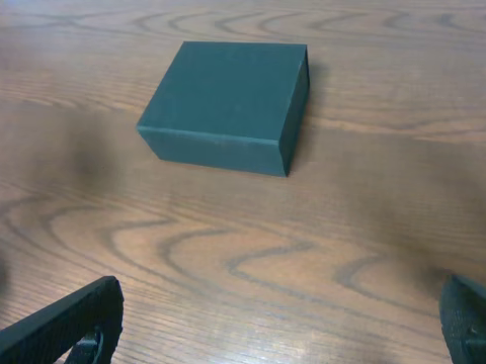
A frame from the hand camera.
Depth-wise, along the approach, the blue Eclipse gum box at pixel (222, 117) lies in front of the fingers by 34.8 centimeters.
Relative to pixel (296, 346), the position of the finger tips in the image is higher.
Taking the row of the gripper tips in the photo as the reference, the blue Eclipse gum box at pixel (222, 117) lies above it.
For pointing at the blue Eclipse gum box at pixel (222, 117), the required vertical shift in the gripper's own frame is down.
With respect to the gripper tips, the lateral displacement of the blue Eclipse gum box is 7.2 centimeters to the left.
